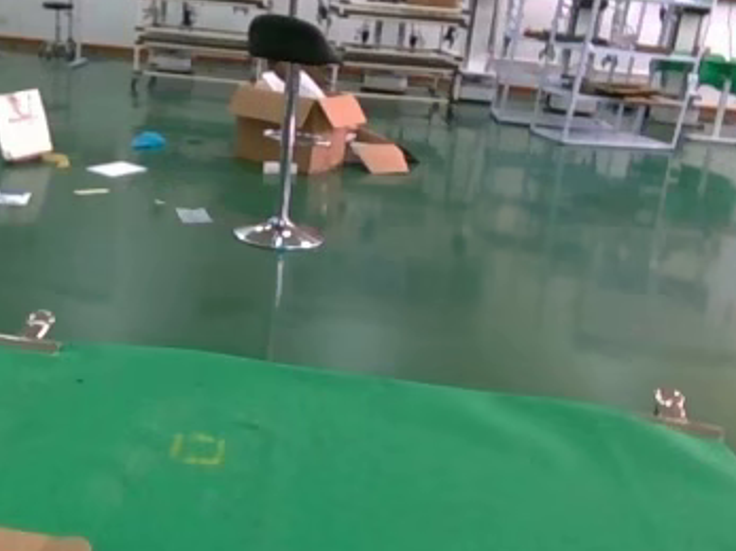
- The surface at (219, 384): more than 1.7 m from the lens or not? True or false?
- False.
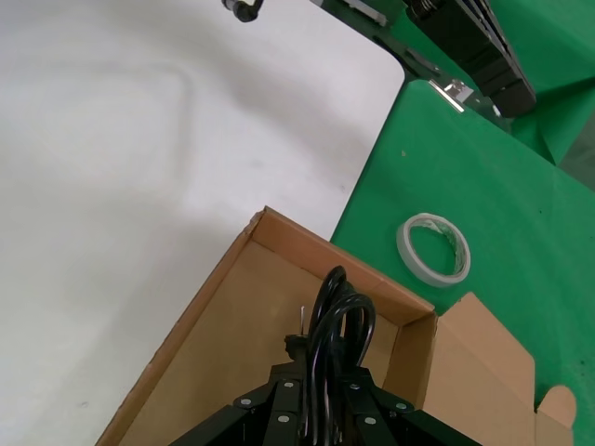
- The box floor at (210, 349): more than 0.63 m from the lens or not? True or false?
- False.
